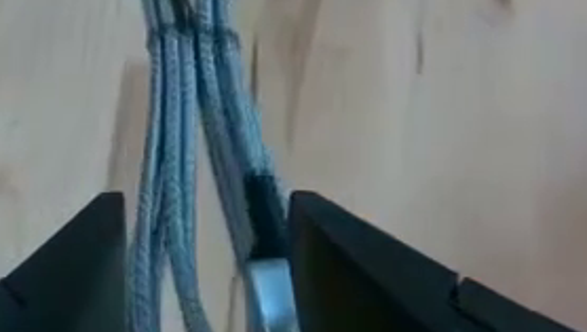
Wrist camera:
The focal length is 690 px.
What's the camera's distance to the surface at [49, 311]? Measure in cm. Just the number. 6.5
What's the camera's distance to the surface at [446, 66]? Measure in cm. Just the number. 24.1
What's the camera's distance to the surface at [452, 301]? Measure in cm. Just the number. 7.7
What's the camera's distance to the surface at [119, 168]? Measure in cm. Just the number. 21.7
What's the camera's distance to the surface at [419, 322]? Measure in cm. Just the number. 7.5
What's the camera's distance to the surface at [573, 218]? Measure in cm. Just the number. 23.2
